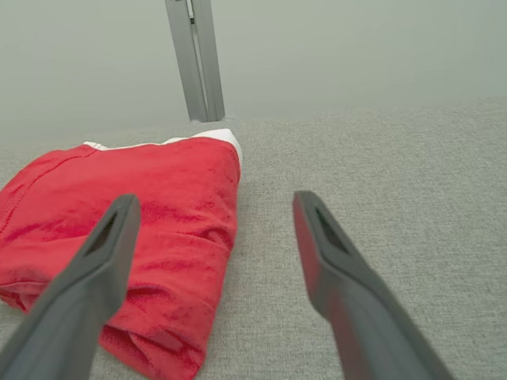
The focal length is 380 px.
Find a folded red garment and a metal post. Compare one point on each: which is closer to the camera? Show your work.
Folded red garment: at (55, 214), depth ≈ 24.2 cm
Metal post: at (184, 36), depth ≈ 70.6 cm
Depths: 24.2 < 70.6
Answer: folded red garment
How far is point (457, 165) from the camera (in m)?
0.307
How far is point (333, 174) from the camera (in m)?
0.318
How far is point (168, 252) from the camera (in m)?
0.211
